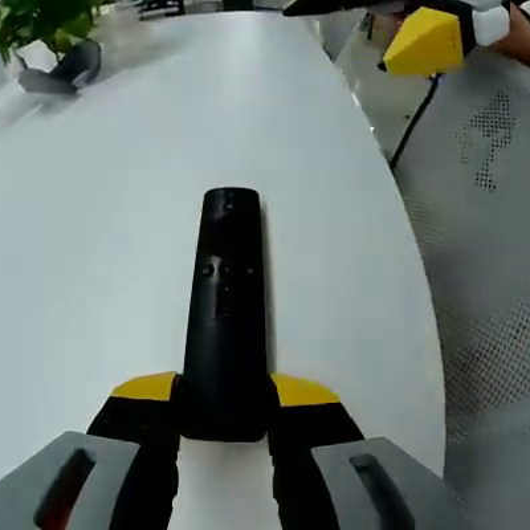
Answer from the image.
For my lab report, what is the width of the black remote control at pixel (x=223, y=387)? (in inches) 1.4 inches, roughly.
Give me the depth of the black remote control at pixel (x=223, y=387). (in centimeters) About 10.0 centimeters.
